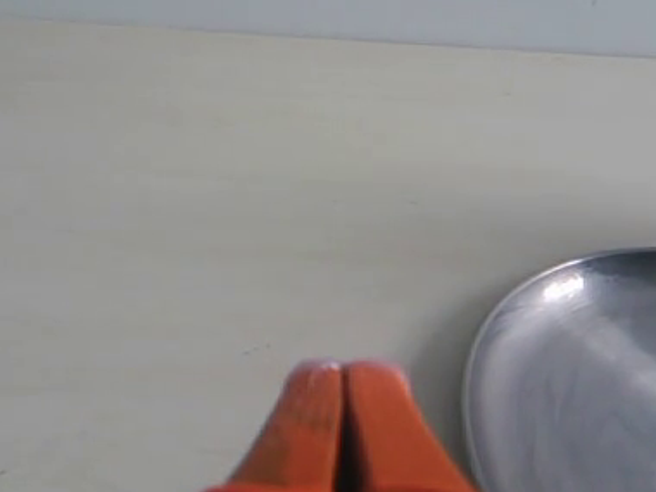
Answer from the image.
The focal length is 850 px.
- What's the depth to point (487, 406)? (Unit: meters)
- about 0.356 m
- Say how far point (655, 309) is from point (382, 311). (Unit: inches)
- about 5.1 in
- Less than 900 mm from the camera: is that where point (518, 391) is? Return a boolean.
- true
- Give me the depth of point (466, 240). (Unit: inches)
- about 17.8 in
